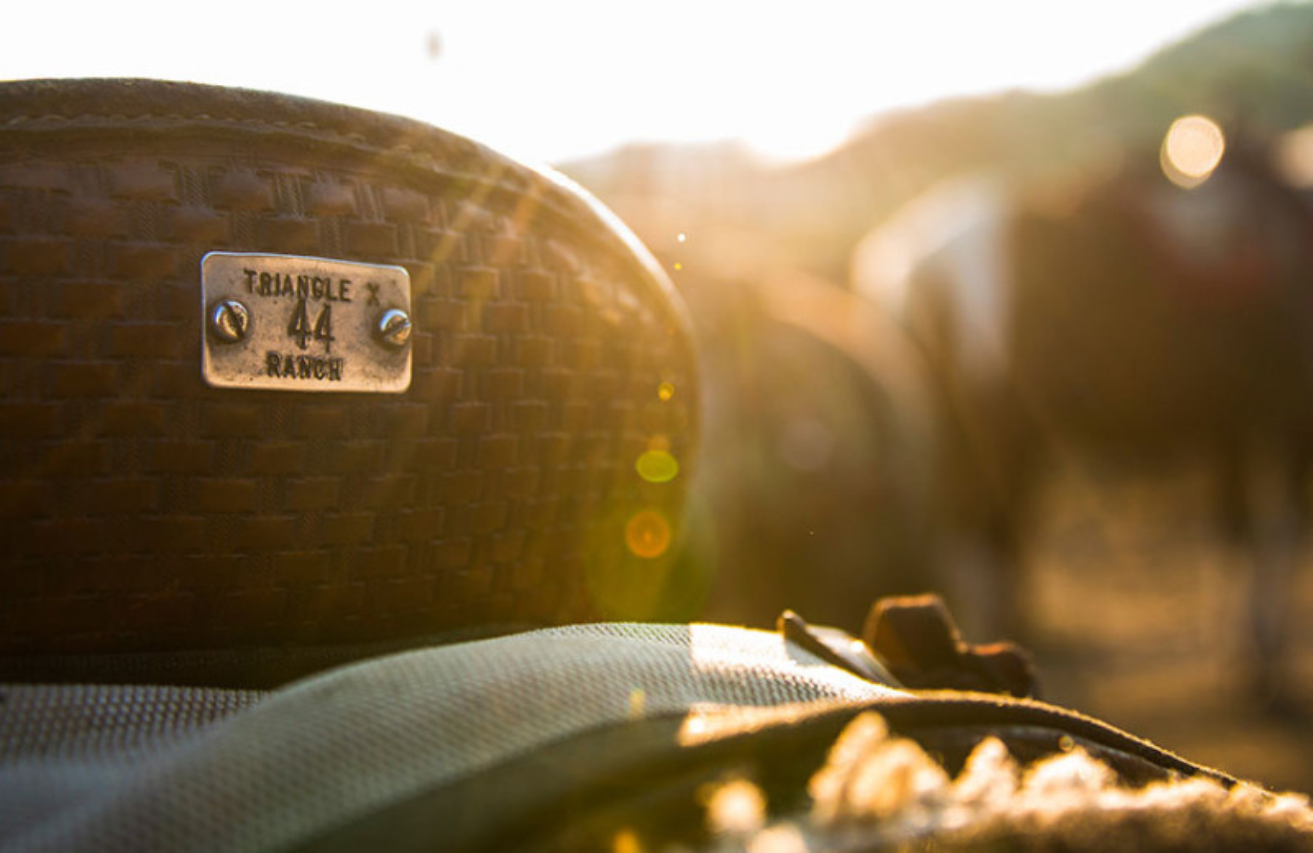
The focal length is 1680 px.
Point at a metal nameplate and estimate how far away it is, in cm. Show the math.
Pixel: (304, 323)
Opposite edges: (204, 314), (409, 335)
Apparent span = sqrt((409 - 204)^2 + (335 - 314)^2) = 206 px
Physical span: about 5.3 cm
Depth = focal length * physical span / apparent span = 1680 * 5.3 / 206 = 43.2 cm
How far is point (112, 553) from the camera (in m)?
0.429
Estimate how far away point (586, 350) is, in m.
0.460
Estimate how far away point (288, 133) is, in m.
0.433
